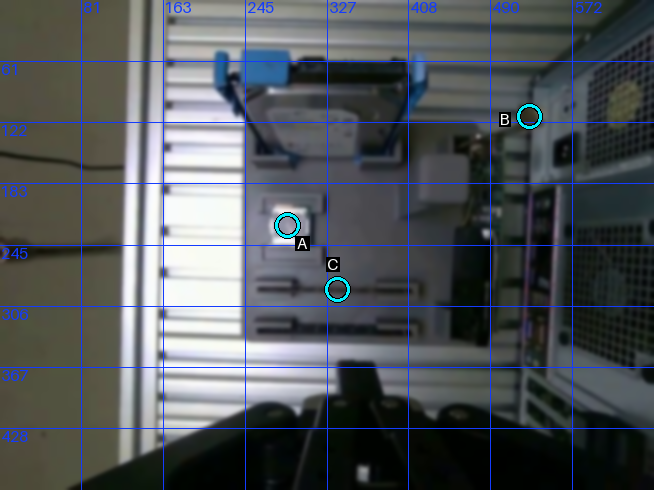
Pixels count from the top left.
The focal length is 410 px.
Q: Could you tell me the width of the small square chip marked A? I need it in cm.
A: 3.4 cm
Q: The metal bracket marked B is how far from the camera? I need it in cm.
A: 25.0 cm
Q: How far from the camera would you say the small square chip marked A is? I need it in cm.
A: 36.0 cm
